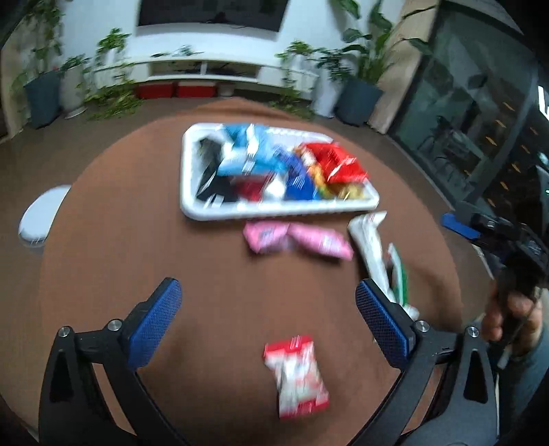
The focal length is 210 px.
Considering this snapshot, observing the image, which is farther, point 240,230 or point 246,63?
point 246,63

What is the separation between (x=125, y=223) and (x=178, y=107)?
1.739 meters

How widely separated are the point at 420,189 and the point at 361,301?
7.143 ft

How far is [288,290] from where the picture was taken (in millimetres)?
241

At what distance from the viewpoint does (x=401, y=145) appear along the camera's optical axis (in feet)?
7.565

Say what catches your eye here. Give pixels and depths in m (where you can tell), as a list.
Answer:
- red-white packet (297,376)
- tray (275,209): 0.283 m

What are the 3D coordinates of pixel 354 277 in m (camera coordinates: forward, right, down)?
(0.273, 0.117, 0.082)

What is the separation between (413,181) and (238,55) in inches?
86.11

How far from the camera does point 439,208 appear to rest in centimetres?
162.8

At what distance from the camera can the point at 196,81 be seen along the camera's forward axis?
63.28 inches

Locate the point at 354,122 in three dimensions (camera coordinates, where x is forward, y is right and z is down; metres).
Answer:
(2.108, 0.952, -1.095)

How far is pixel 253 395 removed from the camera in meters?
0.152

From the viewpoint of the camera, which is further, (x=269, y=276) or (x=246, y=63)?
(x=246, y=63)

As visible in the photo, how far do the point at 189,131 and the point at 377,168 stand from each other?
0.430 metres

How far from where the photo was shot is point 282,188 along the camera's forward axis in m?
0.311

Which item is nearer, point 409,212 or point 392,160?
point 409,212

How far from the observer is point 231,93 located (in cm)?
179.6

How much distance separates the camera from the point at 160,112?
144.3 centimetres
